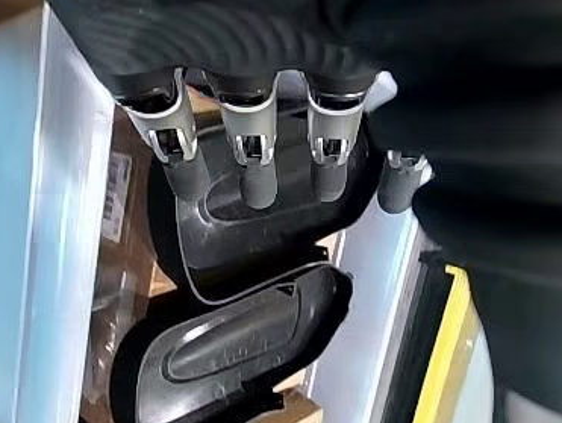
Is pixel x=88, y=147 less than 10cm out from the lens? nope
Is pixel x=277, y=384 nearer to the camera than pixel x=167, y=199, or the other way round? pixel x=167, y=199
Say the depth of pixel x=234, y=319. (Unit: cm) Digits only. 41.3
I need to know which of pixel x=253, y=284 and pixel x=212, y=9 is farther from the camera. pixel x=253, y=284
At what distance from the camera does pixel x=403, y=122 appear? (Unit: cm) Digits only. 6.8
How far are pixel x=88, y=147 and pixel x=234, y=319 from each other? (Unit: cm) Digits only. 24.2
